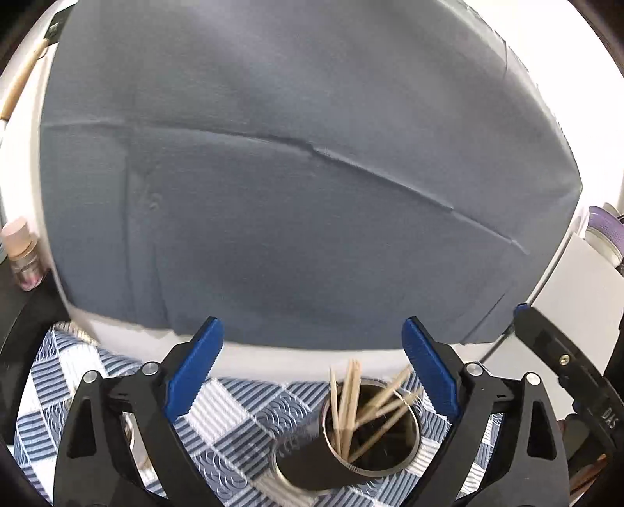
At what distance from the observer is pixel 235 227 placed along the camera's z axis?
247mm

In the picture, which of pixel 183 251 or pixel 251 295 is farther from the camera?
pixel 251 295

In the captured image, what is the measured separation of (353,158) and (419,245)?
156mm

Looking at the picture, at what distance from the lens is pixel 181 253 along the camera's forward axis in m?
0.25

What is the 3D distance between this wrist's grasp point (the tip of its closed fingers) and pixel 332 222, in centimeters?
15.2

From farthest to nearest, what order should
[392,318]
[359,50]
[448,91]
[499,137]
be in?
[392,318] > [499,137] > [448,91] > [359,50]

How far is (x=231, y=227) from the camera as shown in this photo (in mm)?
246

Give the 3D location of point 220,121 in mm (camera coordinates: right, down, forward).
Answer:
(-84, -123, 186)

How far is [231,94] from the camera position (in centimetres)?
17.5

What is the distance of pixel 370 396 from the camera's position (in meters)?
0.20

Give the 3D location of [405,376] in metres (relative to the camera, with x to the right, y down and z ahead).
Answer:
(0.092, 0.120, 0.200)

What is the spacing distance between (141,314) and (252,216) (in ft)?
0.79

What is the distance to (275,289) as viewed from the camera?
0.30 metres

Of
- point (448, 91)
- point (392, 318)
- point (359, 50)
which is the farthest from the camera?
point (392, 318)

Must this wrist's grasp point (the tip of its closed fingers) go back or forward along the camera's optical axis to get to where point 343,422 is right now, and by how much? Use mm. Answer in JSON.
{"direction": "forward", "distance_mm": 51}

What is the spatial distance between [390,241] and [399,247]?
0.02 m

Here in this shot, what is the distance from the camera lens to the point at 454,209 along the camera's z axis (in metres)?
0.28

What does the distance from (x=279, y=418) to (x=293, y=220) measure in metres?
0.27

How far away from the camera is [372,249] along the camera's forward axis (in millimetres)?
294

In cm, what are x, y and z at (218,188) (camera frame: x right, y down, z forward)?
(-9.2, -6.5, 22.1)

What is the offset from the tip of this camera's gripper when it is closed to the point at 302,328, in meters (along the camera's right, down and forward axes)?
(-0.012, 0.080, 0.226)

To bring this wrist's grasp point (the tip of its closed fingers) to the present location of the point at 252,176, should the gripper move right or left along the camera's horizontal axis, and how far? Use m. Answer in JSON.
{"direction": "left", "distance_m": 0.056}

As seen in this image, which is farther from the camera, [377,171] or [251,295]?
[251,295]

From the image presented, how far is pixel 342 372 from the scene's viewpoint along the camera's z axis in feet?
1.27

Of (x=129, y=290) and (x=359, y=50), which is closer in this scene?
(x=359, y=50)

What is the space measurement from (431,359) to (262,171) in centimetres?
20.8

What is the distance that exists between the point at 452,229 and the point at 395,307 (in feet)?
0.51
